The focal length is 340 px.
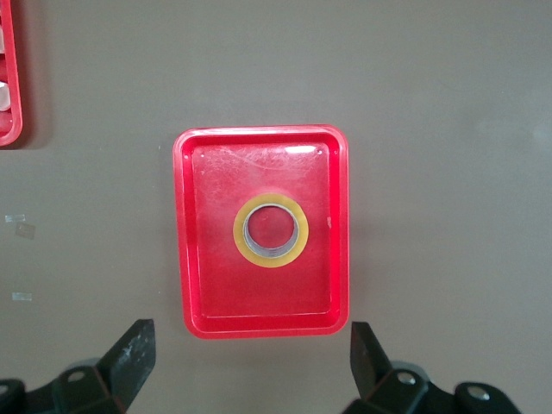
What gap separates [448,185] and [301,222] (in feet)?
0.835

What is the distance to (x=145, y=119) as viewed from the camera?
523mm

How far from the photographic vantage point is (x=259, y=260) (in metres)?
0.504

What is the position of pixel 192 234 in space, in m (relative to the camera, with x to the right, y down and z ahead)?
(-0.137, 0.041, 0.536)

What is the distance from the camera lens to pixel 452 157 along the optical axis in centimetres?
53.8

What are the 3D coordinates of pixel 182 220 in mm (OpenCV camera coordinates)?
(-148, 19, 516)

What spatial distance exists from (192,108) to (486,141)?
0.474 metres

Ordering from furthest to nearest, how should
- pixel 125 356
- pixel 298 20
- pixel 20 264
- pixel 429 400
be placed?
pixel 20 264, pixel 298 20, pixel 125 356, pixel 429 400

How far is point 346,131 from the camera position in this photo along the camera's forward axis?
1.742 ft

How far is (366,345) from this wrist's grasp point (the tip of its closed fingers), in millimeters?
59

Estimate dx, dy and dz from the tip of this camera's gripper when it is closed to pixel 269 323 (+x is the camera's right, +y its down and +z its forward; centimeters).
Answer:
(-0.4, 13.0, 38.7)

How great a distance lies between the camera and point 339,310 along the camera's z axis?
1.777ft

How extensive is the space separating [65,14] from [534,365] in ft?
3.165

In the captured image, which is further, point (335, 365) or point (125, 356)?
point (335, 365)

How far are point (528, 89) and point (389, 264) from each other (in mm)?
357

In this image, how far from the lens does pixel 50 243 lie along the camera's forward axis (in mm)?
542

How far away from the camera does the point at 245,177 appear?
0.536 metres

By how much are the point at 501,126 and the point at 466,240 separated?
0.632ft

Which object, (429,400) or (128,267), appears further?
(128,267)

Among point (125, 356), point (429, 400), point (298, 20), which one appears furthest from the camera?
point (298, 20)

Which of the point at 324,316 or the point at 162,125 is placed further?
the point at 324,316

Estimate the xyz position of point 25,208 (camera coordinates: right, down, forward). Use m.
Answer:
(-0.409, 0.000, 0.535)

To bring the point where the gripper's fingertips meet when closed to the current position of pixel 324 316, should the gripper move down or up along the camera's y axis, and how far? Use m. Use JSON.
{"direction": "down", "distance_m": 0.123}

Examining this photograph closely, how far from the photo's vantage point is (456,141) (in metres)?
0.536

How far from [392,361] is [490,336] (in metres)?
0.175

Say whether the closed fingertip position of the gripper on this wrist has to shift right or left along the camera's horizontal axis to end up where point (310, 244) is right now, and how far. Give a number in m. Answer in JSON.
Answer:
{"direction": "right", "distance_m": 0.065}

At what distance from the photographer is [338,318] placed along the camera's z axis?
0.542 m
